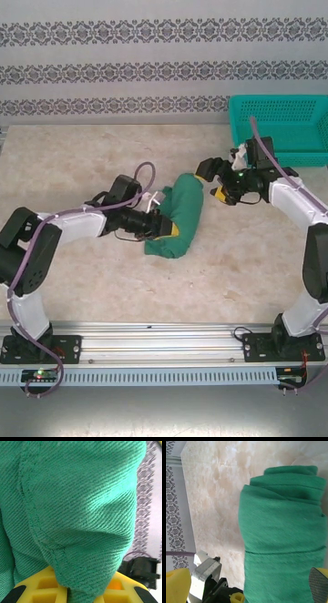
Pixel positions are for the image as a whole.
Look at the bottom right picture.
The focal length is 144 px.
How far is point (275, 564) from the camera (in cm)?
14.5
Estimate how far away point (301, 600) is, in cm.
14.9
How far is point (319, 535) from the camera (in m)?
0.14
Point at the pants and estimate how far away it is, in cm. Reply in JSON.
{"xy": [283, 537], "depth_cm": 14.0}
